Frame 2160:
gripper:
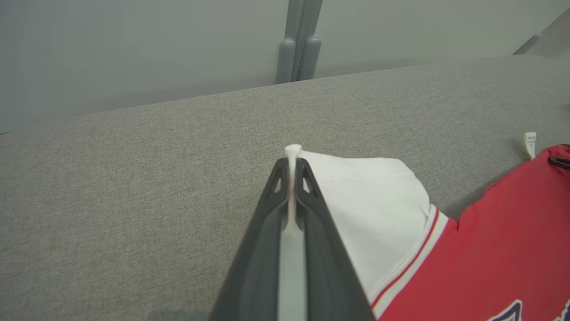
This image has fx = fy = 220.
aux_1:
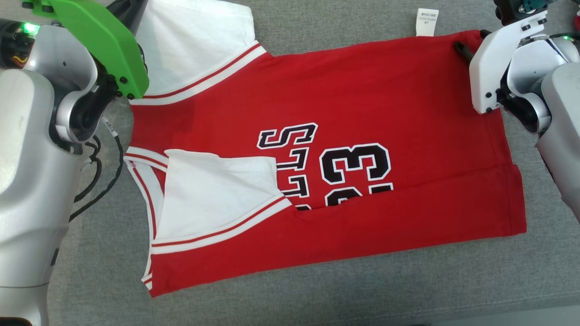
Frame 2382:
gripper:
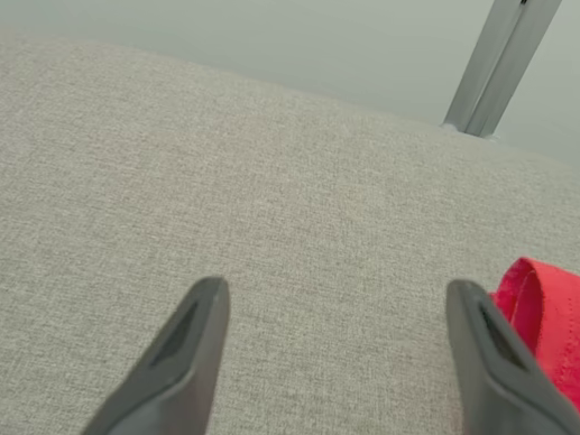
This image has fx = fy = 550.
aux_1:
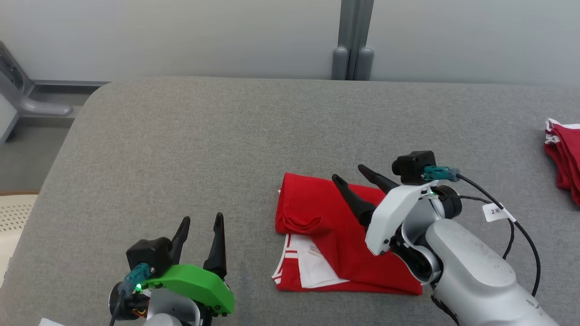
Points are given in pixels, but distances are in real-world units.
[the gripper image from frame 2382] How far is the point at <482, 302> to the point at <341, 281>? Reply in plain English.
The segment joining the point at <482, 302> and the point at <341, 281> has a length of 18.4 centimetres.
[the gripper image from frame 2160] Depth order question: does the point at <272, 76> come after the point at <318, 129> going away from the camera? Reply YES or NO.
YES
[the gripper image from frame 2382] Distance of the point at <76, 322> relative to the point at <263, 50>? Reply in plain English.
Between the point at <263, 50> and the point at <76, 322>, the distance is 59.4 centimetres.
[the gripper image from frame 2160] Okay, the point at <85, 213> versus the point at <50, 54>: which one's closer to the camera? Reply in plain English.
Checking the point at <85, 213> against the point at <50, 54>, the one with less depth is the point at <85, 213>.
